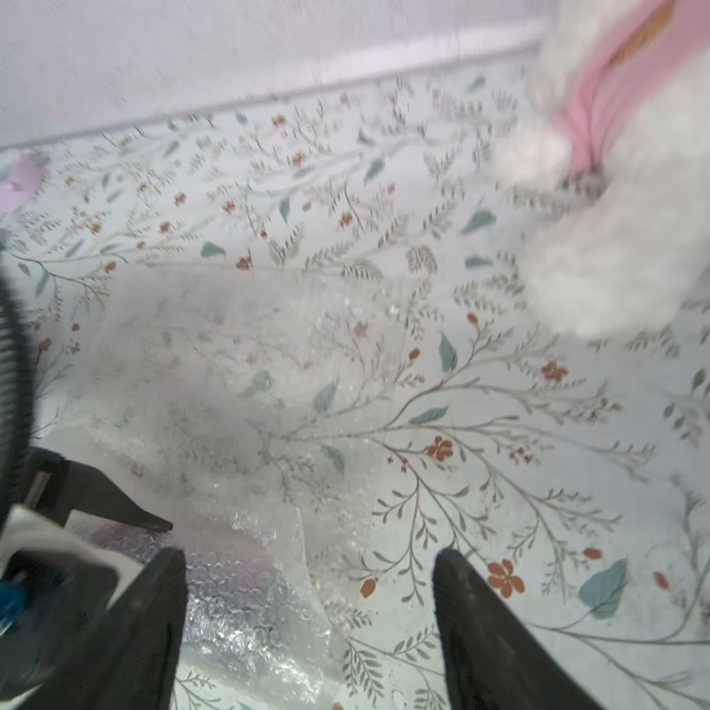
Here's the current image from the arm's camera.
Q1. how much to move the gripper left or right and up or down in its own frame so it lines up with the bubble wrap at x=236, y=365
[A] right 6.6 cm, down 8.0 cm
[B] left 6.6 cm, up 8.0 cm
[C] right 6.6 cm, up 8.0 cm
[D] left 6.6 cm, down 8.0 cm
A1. [D]

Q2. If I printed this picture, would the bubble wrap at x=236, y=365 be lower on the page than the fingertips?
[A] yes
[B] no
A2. [B]

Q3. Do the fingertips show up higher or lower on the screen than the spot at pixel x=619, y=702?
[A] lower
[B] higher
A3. [B]

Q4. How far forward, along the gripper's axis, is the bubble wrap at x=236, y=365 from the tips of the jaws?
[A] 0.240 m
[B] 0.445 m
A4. [A]

